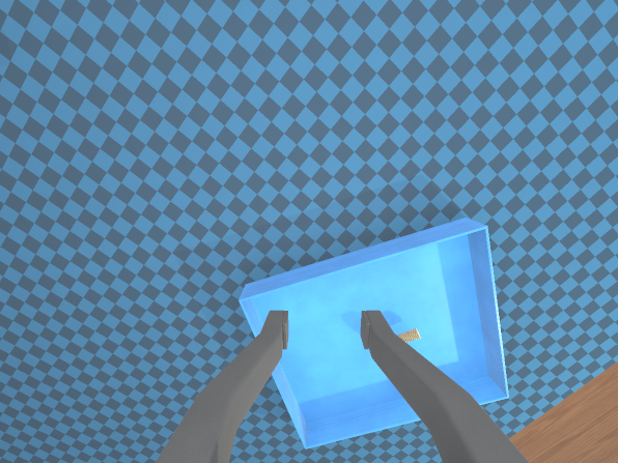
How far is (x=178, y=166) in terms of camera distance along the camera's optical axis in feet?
0.848

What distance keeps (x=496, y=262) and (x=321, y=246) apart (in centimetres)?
19.1

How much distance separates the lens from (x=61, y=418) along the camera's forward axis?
33.9 cm

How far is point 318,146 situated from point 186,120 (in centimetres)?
12.4

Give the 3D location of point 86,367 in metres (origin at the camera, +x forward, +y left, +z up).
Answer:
(0.319, 0.266, -0.163)

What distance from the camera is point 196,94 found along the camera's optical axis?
242 millimetres

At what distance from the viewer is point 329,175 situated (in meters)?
0.264

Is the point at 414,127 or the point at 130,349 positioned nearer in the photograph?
the point at 414,127

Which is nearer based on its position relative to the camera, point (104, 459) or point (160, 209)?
point (160, 209)

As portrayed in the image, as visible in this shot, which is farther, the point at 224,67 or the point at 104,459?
the point at 104,459

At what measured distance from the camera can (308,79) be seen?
24.1 cm

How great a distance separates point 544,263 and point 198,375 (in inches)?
16.48

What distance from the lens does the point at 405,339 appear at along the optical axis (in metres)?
0.293

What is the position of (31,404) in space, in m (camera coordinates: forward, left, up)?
(0.332, 0.347, -0.217)

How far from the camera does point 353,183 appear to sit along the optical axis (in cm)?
26.7

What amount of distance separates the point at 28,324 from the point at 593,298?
64.4cm

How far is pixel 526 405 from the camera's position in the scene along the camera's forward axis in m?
0.351

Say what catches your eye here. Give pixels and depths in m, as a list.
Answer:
- tray (410, 298): 0.300 m
